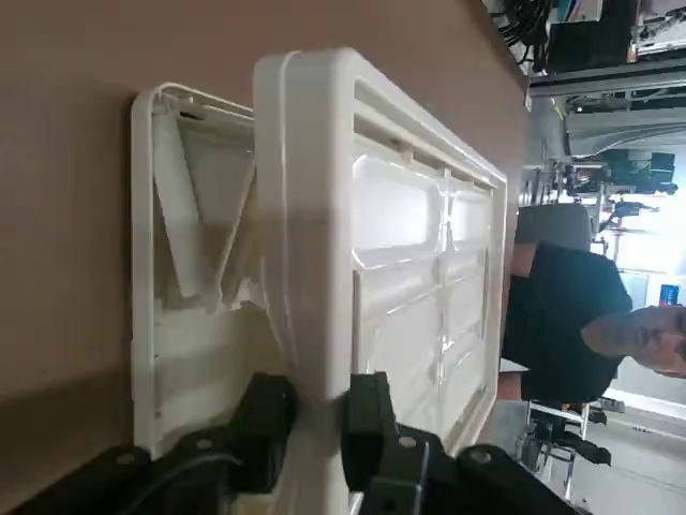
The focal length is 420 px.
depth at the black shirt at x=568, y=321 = 3.9 feet
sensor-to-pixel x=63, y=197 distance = 0.6 feet
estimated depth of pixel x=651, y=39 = 13.9 feet
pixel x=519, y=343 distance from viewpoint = 4.2 feet
